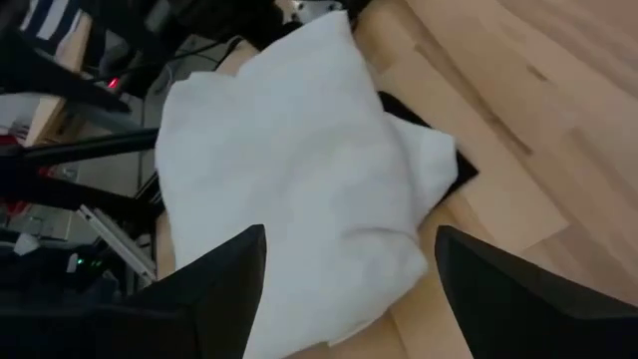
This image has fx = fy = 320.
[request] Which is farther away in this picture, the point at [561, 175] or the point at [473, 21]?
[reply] The point at [473, 21] is deeper.
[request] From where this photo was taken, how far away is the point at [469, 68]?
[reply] I'd estimate 266 millimeters.
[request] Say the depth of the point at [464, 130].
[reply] The point at [464, 130] sits about 253 millimeters away.
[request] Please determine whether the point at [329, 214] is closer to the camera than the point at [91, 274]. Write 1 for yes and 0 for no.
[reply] 1
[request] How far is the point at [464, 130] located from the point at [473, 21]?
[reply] roughly 103 millimeters
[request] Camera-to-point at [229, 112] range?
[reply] It's about 273 millimeters away.
